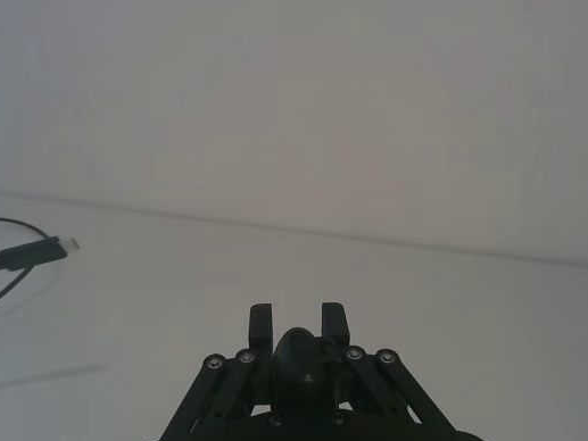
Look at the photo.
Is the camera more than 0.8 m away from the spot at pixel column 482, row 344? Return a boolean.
false
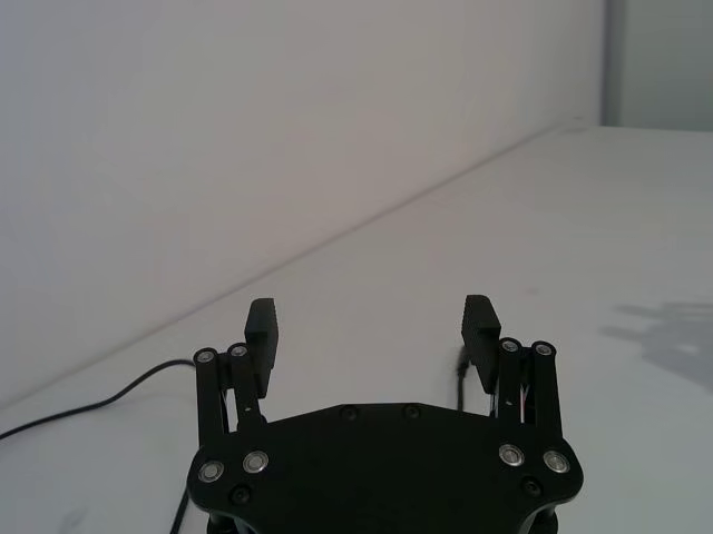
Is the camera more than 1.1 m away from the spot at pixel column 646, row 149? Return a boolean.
false
